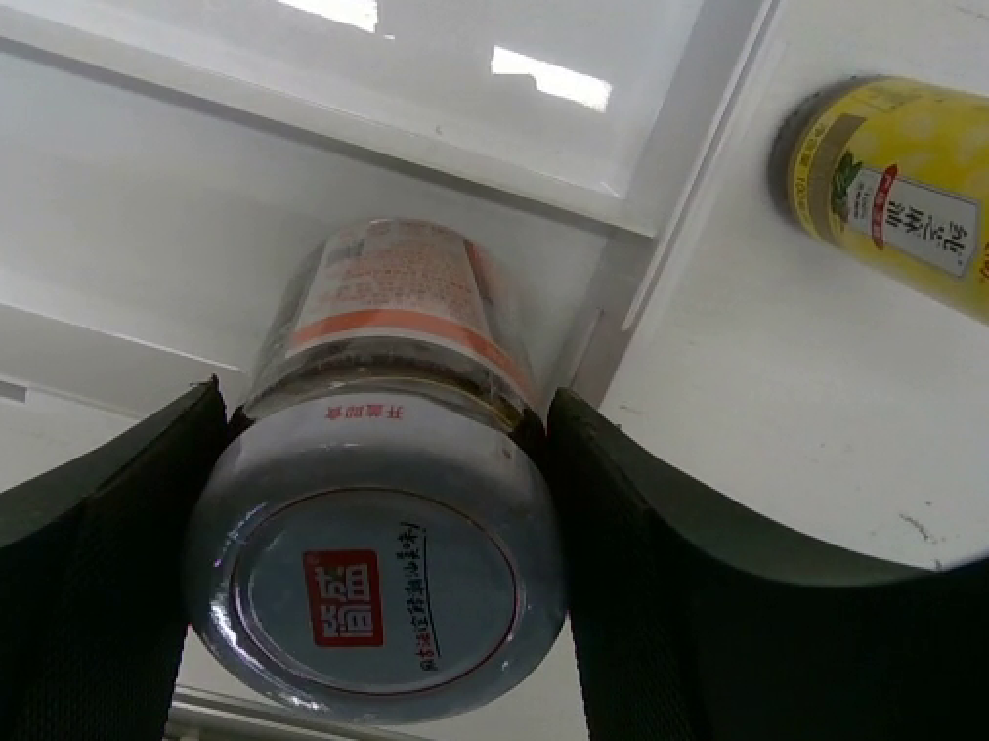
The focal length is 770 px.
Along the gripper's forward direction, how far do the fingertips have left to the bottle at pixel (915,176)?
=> About 3.5 cm
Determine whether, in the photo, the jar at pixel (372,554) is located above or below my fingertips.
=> Below
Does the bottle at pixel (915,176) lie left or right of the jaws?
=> Right
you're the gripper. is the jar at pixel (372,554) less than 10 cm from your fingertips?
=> Yes
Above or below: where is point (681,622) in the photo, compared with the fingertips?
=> Below
